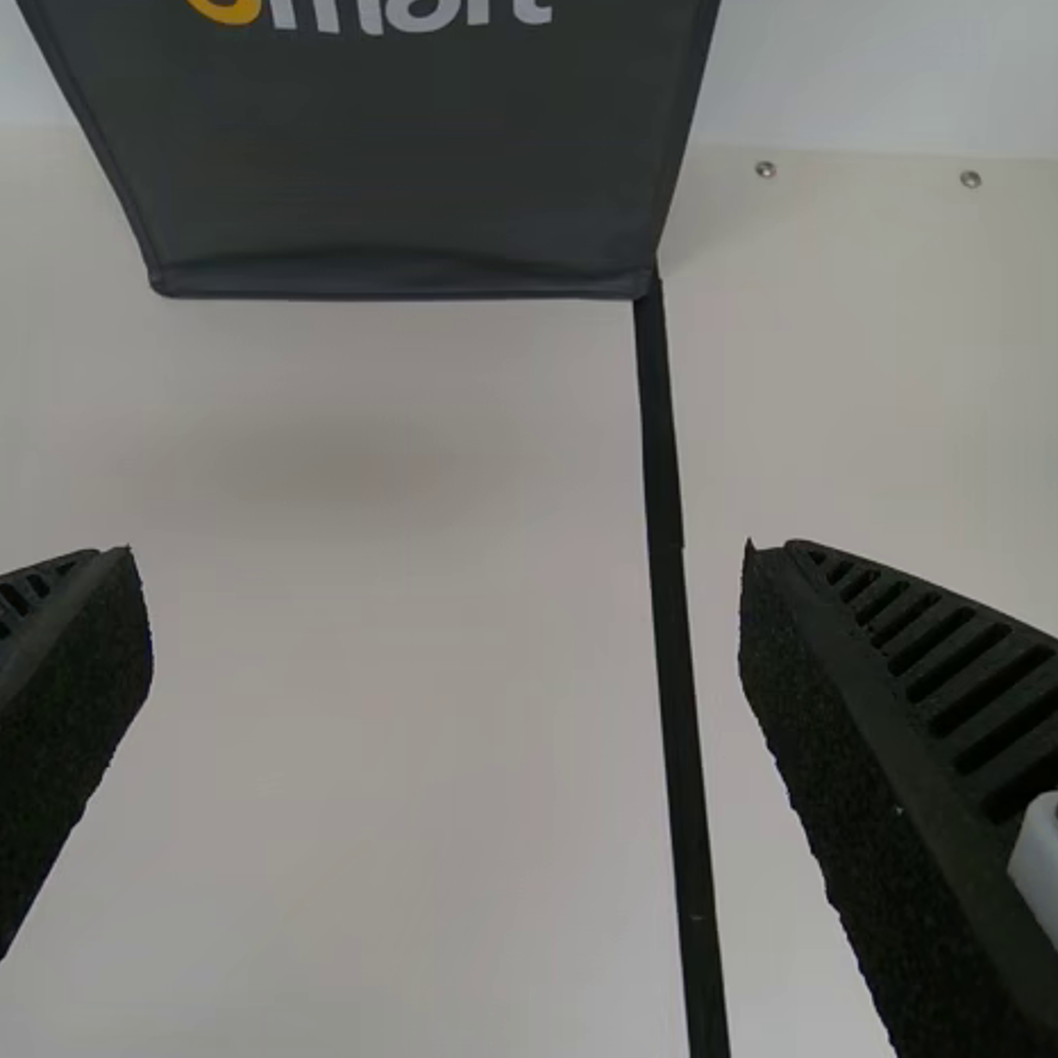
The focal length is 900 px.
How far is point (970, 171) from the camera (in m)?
0.598
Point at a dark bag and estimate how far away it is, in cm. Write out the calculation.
Position in the image: (405, 173)
Opposite edges: (85, 133), (689, 133)
Size in the image = 689 − 85 = 604 px
True size ≈ 29.1 cm
Distance = focal length × true size / size in the image = 900 × 29.1 / 604 = 43.4 cm
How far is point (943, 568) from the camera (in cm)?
47.2
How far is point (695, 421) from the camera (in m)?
0.504
